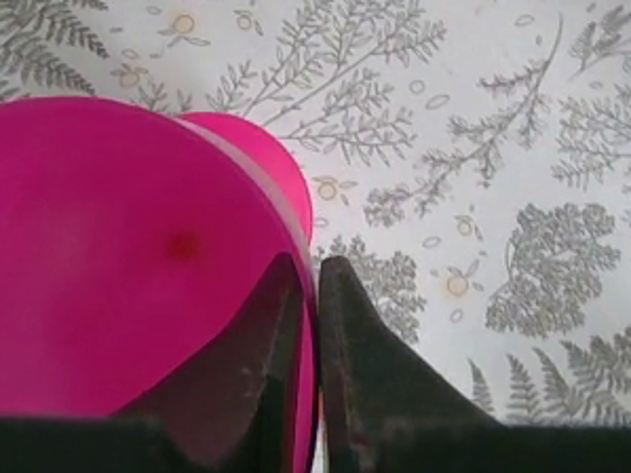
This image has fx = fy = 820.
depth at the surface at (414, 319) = 370 mm
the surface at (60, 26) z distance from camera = 351 mm
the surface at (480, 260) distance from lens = 372 mm
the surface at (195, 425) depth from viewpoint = 78 mm
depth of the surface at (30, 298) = 176 mm
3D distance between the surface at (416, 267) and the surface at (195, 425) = 297 mm
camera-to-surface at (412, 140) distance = 367 mm
